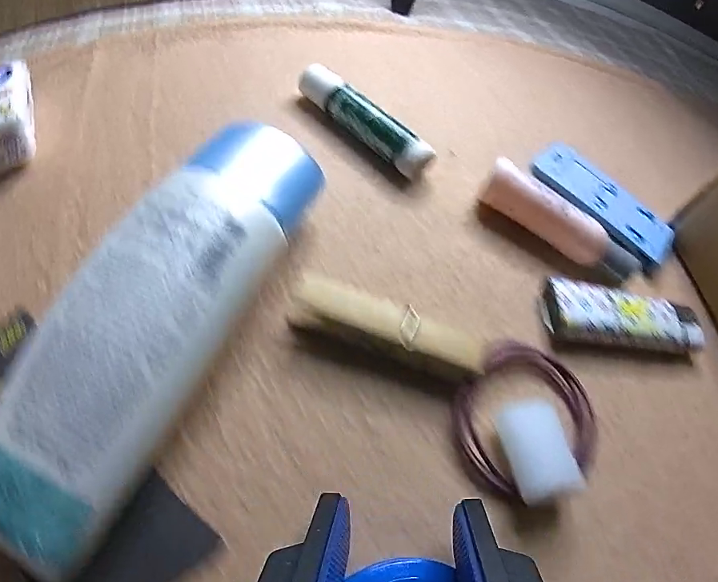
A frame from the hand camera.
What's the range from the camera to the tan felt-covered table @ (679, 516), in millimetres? 137 mm
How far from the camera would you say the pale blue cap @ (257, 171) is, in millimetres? 143 mm
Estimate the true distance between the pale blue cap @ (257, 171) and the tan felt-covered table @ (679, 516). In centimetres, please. 18.6 cm
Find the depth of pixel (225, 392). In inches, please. 5.2 in
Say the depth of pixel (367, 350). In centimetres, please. 14.8 cm
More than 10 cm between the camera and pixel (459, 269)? yes
